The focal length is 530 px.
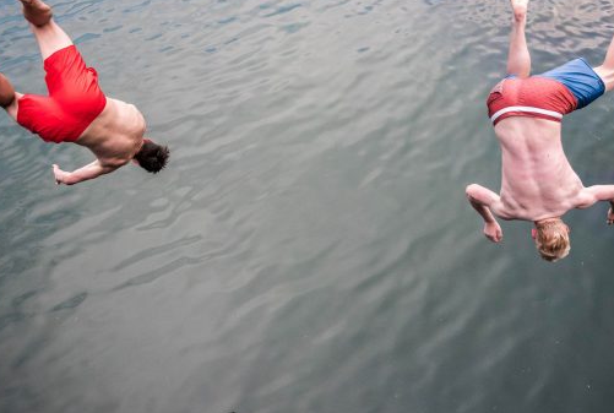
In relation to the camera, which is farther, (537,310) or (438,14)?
(438,14)

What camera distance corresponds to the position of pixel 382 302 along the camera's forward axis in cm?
666

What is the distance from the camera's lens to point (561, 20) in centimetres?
1111

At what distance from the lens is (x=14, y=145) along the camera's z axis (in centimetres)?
936

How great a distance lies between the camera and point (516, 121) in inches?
198

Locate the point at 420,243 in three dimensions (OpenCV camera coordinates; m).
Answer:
(1.55, 0.50, 7.20)

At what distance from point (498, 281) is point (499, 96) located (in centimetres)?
260

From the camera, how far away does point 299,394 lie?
598 cm

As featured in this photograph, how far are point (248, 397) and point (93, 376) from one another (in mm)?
1867

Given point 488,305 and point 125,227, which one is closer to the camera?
point 488,305

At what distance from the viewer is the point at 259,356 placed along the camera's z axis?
6342 mm

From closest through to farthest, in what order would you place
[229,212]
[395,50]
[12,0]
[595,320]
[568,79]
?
1. [568,79]
2. [595,320]
3. [229,212]
4. [395,50]
5. [12,0]

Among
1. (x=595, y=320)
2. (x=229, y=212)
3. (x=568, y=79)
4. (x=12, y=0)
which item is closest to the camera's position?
(x=568, y=79)

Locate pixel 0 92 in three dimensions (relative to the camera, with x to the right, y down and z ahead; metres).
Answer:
(-2.88, -1.07, 5.17)

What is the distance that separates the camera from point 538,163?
5.10 m

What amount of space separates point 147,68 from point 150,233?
4.30 meters

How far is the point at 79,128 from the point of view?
5733 millimetres

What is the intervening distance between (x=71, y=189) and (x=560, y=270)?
286 inches

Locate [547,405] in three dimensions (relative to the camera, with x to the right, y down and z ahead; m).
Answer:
(2.59, 2.14, 5.64)

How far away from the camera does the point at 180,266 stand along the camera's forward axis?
7.31 m

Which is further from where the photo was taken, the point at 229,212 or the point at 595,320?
the point at 229,212

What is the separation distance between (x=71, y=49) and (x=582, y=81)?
5.23m

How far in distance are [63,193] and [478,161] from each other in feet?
21.2
